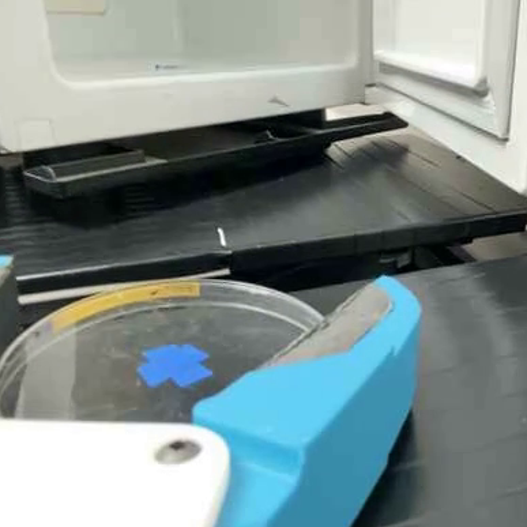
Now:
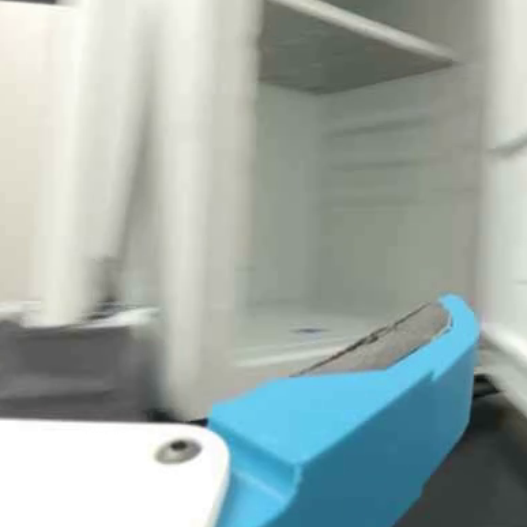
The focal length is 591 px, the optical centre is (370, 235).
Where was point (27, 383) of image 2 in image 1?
out of view
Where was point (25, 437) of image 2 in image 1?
on the gripper
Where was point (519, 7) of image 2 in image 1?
out of view
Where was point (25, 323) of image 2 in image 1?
out of view
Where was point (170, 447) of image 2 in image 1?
on the gripper
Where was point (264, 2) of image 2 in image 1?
out of view
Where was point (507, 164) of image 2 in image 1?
out of view
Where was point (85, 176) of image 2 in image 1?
out of view
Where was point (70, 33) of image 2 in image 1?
out of view
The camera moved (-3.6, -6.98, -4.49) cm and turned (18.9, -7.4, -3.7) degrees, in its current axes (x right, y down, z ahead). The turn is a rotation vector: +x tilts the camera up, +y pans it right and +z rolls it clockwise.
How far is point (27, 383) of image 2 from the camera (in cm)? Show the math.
Match in image 1: out of view, so can't triangulate
Estimated depth ~ 35.8 cm
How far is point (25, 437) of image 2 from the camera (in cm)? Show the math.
Match in image 1: it moves with the camera, so can't triangulate
Estimated depth ~ 6.7 cm
